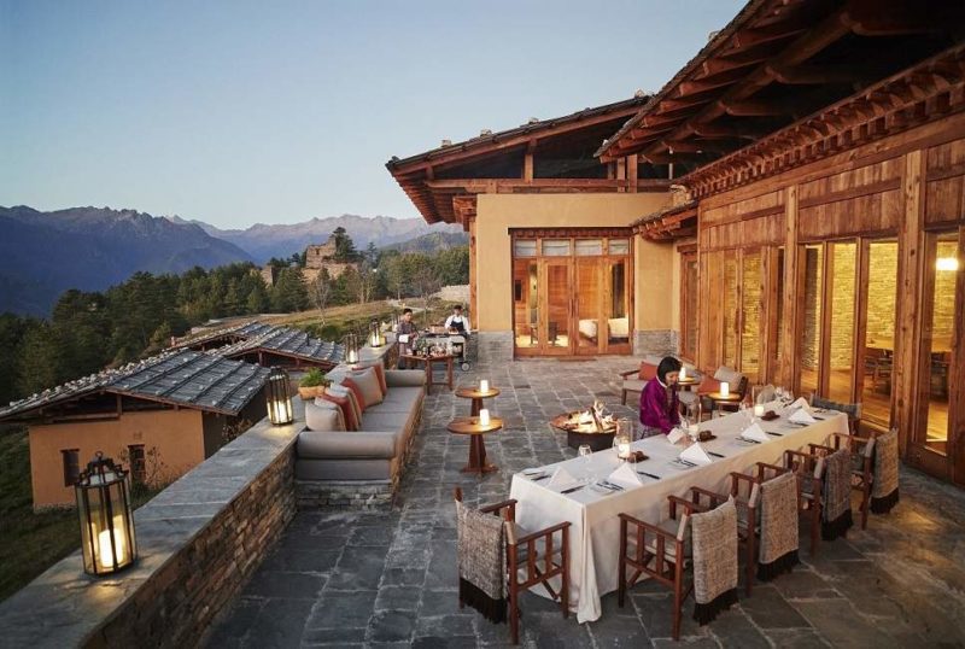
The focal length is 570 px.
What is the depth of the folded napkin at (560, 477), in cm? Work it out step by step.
Edge pixels: (548, 487), (566, 469)
Physical size ≈ 18.0 cm
Size in the image = √((566 − 548)² + (487 − 469)²) = 25 px
Depth = focal length × physical size / size in the image = 570 × 18.0 / 25 = 410.4 cm
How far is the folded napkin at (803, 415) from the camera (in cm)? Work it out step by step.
Edge pixels: (787, 419), (816, 419)
Physical size ≈ 27.9 cm
Size in the image = 816 − 787 = 29 px
Depth = focal length × physical size / size in the image = 570 × 27.9 / 29 = 548.4 cm
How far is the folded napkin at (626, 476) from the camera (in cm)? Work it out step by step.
Edge pixels: (606, 480), (641, 480)
Physical size ≈ 24.9 cm
Size in the image = 641 − 606 = 35 px
Depth = focal length × physical size / size in the image = 570 × 24.9 / 35 = 405.5 cm
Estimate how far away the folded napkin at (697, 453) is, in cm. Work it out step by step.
Edge pixels: (679, 457), (710, 457)
Physical size ≈ 25.1 cm
Size in the image = 710 − 679 = 31 px
Depth = focal length × physical size / size in the image = 570 × 25.1 / 31 = 461.5 cm
